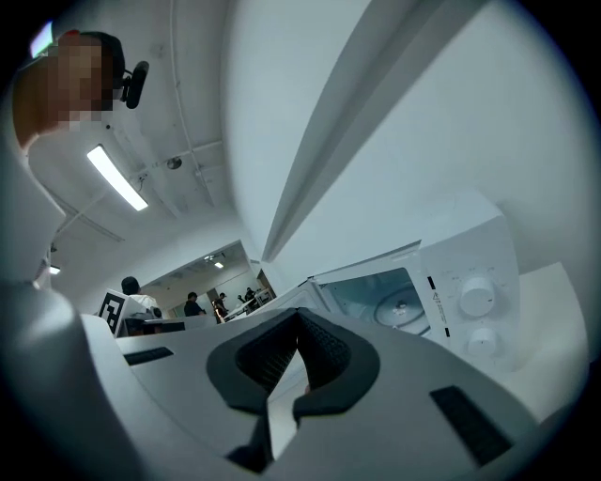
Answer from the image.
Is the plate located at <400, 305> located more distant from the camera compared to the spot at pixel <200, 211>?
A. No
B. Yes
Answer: A
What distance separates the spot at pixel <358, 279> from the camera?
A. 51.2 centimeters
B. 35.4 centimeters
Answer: A
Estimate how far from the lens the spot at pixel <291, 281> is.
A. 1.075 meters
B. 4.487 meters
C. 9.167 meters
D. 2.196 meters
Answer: D
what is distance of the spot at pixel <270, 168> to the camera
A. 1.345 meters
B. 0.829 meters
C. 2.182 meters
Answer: B
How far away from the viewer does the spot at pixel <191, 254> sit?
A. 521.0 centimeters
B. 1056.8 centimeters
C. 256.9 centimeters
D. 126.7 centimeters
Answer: C
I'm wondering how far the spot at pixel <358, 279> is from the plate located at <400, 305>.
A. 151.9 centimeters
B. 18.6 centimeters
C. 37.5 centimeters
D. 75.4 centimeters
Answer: B
